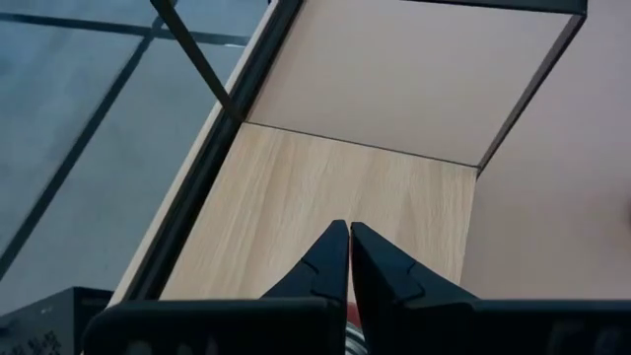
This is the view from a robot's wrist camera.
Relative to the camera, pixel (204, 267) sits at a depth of 216 mm.
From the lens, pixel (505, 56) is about 301 mm away.
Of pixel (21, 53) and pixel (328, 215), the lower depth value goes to pixel (328, 215).
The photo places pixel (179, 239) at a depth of 246 mm.
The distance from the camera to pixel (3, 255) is 1324 mm.
